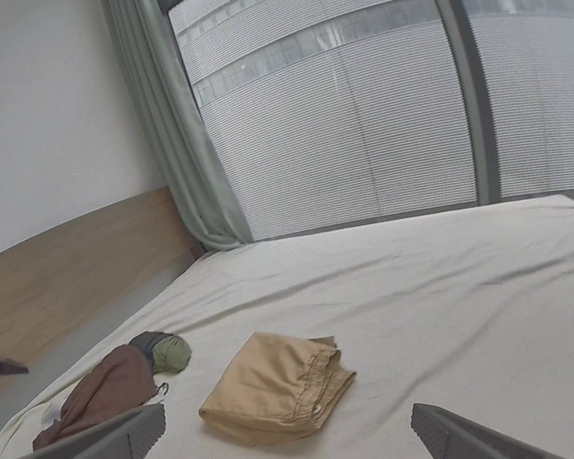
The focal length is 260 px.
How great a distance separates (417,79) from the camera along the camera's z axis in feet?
3.628

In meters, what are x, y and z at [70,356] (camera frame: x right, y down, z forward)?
(-0.853, 0.460, 0.773)

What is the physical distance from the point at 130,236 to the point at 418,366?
4.277 ft

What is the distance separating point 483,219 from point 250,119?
3.961 feet

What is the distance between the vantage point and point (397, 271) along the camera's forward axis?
73.3 centimetres

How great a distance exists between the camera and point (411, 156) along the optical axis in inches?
48.13

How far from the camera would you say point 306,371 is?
0.405 meters

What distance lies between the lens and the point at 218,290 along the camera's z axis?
1002 millimetres

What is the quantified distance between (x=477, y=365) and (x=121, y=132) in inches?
68.61

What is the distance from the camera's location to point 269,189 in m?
1.499

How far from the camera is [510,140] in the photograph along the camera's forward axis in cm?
96.1

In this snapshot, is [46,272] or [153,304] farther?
[153,304]

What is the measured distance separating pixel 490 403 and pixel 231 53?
1.703 metres

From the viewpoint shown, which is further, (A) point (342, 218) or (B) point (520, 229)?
(A) point (342, 218)

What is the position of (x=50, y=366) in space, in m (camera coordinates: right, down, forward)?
(-0.888, 0.467, 0.692)

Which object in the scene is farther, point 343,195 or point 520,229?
point 343,195

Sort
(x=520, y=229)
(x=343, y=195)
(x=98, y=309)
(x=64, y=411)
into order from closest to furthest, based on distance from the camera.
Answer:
(x=64, y=411)
(x=520, y=229)
(x=98, y=309)
(x=343, y=195)

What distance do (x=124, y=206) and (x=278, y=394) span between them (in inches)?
47.85

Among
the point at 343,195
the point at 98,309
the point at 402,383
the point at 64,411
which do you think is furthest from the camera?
the point at 343,195

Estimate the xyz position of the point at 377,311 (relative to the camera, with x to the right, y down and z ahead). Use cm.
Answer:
(21.5, 18.9, 58.4)

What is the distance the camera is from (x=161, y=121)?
53.43 inches

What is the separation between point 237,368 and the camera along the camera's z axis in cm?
47.6

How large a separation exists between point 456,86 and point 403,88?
258 millimetres
